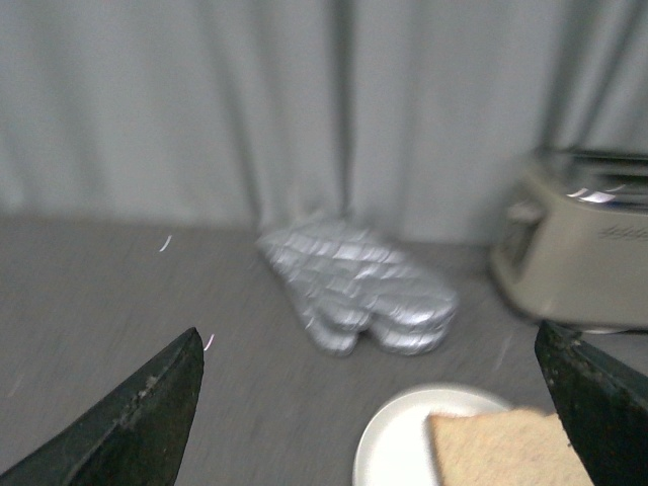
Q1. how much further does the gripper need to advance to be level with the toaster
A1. Roughly 12.1 inches.

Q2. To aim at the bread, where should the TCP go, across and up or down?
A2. Right 6.1 inches and down 9.9 inches.

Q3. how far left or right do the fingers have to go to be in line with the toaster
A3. Right 10.5 inches.

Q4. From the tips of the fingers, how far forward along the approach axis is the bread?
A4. Roughly 5.2 inches.

